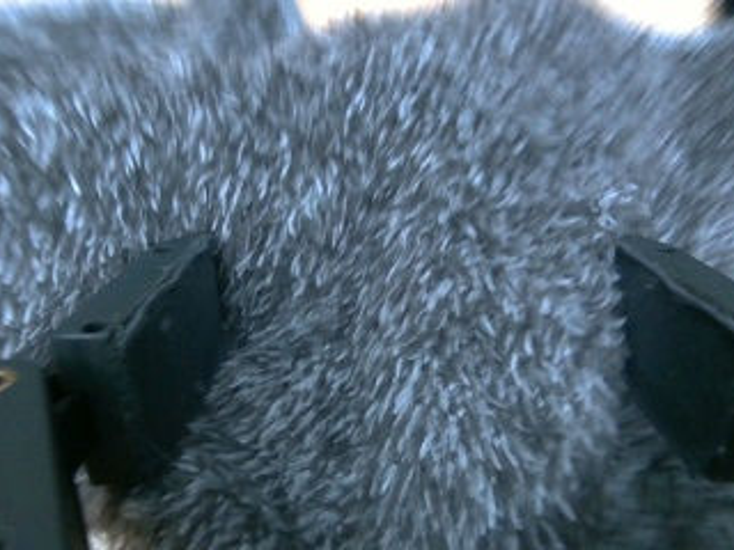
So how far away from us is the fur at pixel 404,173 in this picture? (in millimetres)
105mm or so.
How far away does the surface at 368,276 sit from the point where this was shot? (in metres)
It's 0.097m away.
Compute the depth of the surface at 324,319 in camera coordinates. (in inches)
That's 3.8in.
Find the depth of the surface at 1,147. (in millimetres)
103mm, roughly.
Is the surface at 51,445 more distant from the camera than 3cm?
yes
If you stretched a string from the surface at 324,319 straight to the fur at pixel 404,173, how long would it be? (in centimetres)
Roughly 3.6cm.
